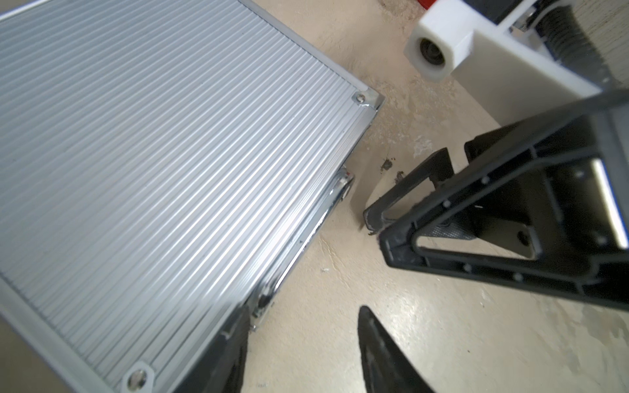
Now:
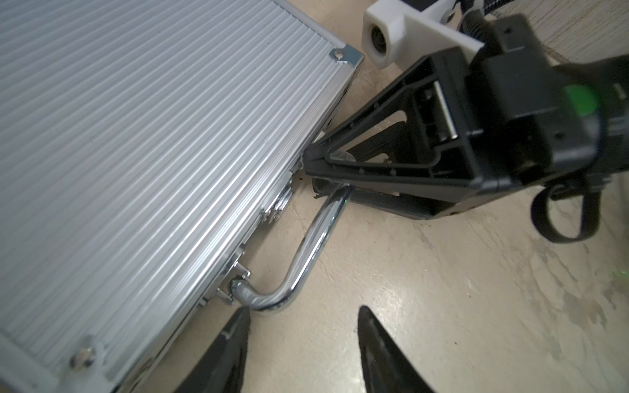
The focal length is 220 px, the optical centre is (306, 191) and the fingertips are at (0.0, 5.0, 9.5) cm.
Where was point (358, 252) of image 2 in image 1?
[372, 261]
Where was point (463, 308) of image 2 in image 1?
[476, 317]
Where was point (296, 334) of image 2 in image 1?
[316, 336]
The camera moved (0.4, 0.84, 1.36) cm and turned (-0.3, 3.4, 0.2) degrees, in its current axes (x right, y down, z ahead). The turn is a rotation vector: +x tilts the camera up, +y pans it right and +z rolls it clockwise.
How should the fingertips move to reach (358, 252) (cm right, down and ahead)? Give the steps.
Match in image 1: (372, 261)
Lens distortion: small
With the camera's turn undone = (372, 261) rotated by (0.3, -3.4, -0.2) degrees = (358, 258)
Parallax in y = 258 − 252 = 6 px, too small to triangulate
Depth ≈ 16.3 cm
Right of the camera ≈ 3.9 cm
Down from the camera ≈ 4.2 cm
Offset = (right, down, depth) − fingertips = (3.9, 4.2, 16.3) − (0.0, 5.0, 9.5) = (3.9, -0.8, 6.8) cm
Between the fingers? no
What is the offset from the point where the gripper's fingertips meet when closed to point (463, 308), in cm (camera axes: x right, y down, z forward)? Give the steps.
Match in image 1: (476, 317)
Lens distortion: small
With the camera's turn undone = (476, 317) rotated by (0.3, -3.4, -0.2) degrees = (456, 310)
Parallax in x = 456 − 463 = -7 px, too small to triangulate
Depth ≈ 16.9 cm
Right of the camera ≈ 12.2 cm
Down from the camera ≈ 8.5 cm
Offset = (right, down, depth) − fingertips = (12.2, 8.5, 16.9) − (0.0, 5.0, 9.5) = (12.2, 3.5, 7.4) cm
Between the fingers? no
